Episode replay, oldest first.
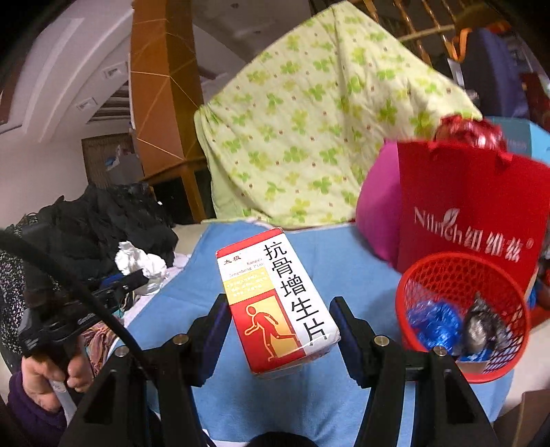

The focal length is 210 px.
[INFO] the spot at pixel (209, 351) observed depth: 81 millimetres
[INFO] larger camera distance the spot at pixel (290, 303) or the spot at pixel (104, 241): The spot at pixel (104, 241)
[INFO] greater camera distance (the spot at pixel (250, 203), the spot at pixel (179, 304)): The spot at pixel (250, 203)
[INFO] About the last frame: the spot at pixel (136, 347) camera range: 65 millimetres
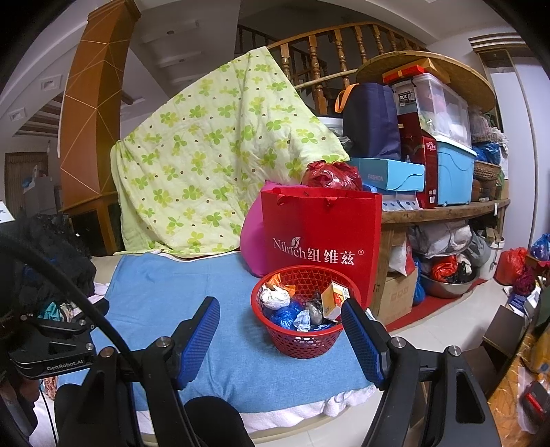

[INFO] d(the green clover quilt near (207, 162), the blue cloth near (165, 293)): 837 millimetres
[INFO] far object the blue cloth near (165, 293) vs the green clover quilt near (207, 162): The green clover quilt
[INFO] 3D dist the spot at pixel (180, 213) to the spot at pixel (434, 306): 1688 millimetres
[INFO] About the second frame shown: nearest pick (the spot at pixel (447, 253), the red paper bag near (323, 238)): The red paper bag near (323, 238)
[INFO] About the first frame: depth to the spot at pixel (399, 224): 476 millimetres
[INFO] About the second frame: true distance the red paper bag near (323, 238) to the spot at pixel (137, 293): 747 millimetres
